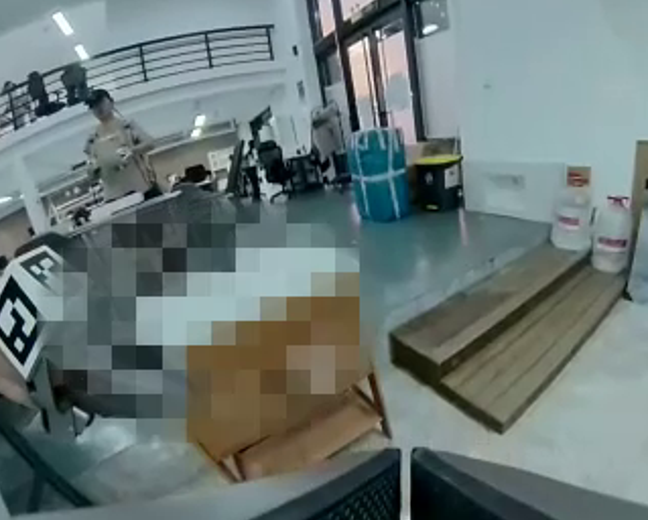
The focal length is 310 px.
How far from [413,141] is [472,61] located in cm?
157.3

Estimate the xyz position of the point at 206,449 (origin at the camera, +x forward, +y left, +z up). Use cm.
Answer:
(75.3, 34.4, -49.2)

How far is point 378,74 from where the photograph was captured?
4292 millimetres

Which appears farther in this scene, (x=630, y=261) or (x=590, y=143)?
(x=590, y=143)

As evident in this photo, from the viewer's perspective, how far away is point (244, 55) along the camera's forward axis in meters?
6.17

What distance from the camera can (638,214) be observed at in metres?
1.49

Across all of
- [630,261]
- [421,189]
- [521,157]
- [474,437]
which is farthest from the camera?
[421,189]

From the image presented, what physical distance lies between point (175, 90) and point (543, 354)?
23.359 feet

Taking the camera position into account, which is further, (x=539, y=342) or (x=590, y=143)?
(x=590, y=143)

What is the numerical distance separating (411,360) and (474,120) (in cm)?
252.3

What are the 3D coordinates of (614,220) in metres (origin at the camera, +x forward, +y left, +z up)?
(1.468, -1.859, 0.341)

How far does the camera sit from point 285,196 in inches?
257.13

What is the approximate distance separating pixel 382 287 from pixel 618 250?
164.3cm

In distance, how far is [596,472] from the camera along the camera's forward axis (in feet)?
2.08

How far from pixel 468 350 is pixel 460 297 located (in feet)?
1.36

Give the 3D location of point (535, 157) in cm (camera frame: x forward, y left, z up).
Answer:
(222.5, -174.6, 95.8)

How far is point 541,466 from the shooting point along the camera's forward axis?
0.75 metres

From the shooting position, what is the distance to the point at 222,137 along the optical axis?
7.30m

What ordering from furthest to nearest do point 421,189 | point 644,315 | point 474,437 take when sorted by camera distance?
point 421,189
point 644,315
point 474,437

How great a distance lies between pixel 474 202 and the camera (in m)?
2.85

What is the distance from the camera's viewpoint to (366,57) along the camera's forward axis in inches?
173.09

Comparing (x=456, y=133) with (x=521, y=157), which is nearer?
(x=521, y=157)

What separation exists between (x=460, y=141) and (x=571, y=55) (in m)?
1.38
